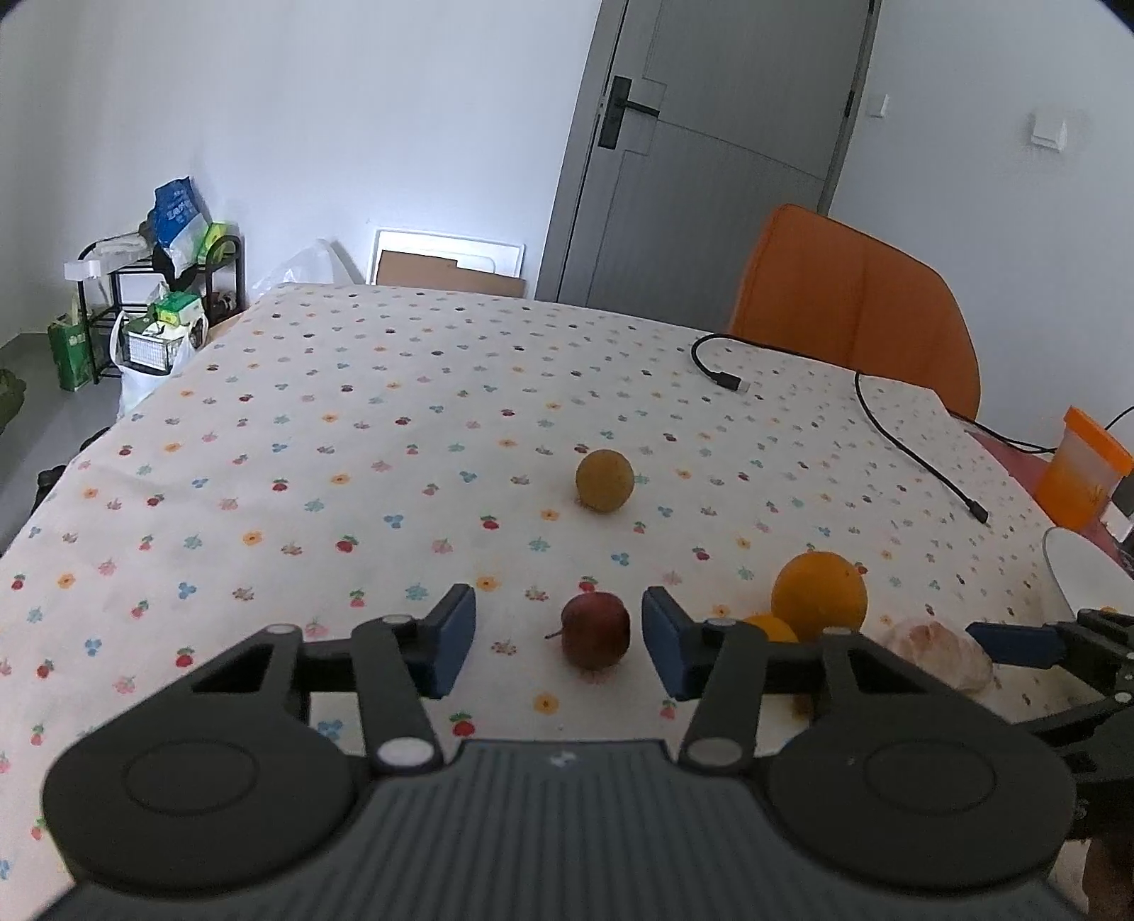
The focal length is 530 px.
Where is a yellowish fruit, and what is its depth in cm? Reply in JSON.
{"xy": [821, 589], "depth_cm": 16.6}
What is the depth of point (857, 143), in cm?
123.2
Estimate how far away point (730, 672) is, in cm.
8.0
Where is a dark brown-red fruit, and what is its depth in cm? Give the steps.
Pixel: (596, 621)
Endpoints: (561, 630), (630, 630)
Span in pixels = 630 - 561 = 69 px
Real span: about 2.1 cm
Distance from the camera = focal length * real span / span in pixels = 530 * 2.1 / 69 = 16.1 cm
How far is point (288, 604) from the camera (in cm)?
14.8
